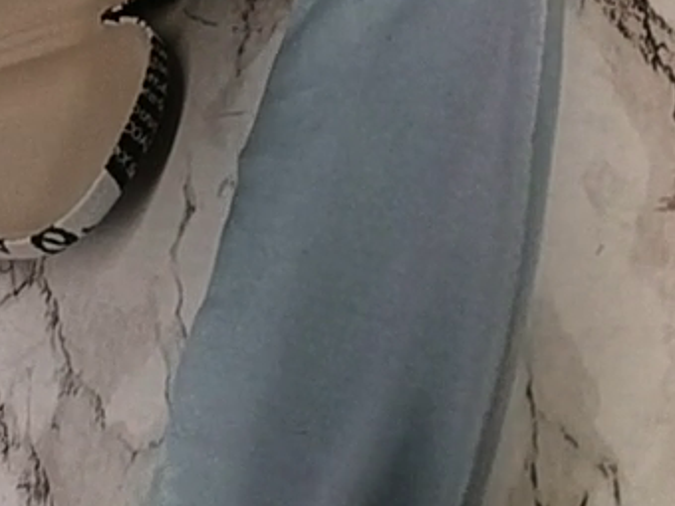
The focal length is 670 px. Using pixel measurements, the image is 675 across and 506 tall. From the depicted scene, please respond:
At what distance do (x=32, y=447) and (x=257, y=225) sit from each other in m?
0.080

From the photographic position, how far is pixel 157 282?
14.0cm

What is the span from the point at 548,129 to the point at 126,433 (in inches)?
4.08

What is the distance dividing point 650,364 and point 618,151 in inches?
1.39

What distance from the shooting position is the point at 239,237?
131mm

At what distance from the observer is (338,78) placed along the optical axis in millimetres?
130

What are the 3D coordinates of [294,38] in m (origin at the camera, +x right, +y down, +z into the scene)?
(-0.010, -0.045, 0.138)

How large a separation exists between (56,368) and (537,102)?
12.1 cm

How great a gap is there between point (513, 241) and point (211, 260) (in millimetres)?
62

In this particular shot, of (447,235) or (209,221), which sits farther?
(209,221)

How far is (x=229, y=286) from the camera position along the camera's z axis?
0.129 m

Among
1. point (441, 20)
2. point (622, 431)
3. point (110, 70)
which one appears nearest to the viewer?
point (622, 431)

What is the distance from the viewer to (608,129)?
0.105m

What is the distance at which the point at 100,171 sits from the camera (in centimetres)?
12.4

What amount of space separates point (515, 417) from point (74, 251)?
11.0 cm

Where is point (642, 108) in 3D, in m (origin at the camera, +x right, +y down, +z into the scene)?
(0.051, -0.025, 0.103)

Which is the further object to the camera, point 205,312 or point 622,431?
point 205,312

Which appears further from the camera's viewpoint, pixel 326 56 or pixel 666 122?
pixel 326 56

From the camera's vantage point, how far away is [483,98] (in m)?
0.114

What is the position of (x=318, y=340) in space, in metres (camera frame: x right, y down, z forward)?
(-0.003, 0.015, 0.118)

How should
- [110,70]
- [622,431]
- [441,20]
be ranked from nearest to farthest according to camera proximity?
1. [622,431]
2. [441,20]
3. [110,70]

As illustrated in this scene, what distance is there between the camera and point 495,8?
11.7 cm

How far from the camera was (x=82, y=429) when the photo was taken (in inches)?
5.55
